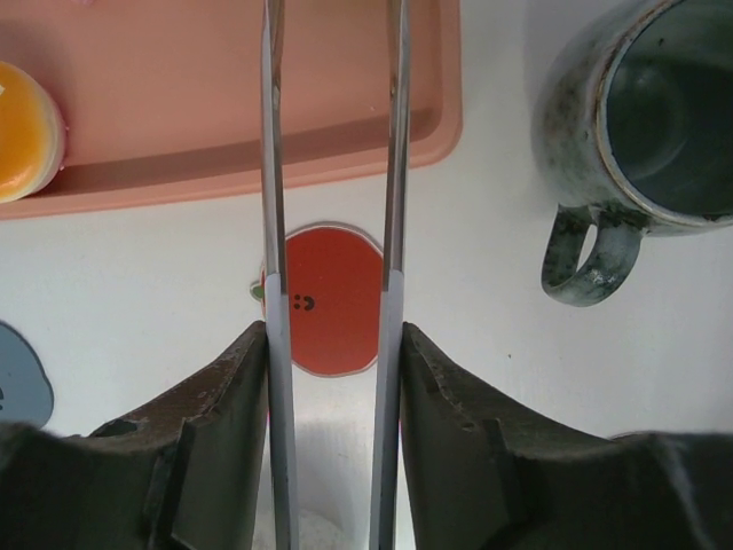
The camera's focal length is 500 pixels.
left or right of the jaws: the tray at (146,63)
That's left.

What's the distance to the tray at (146,63) from the camera position?
I'd estimate 253 millimetres.

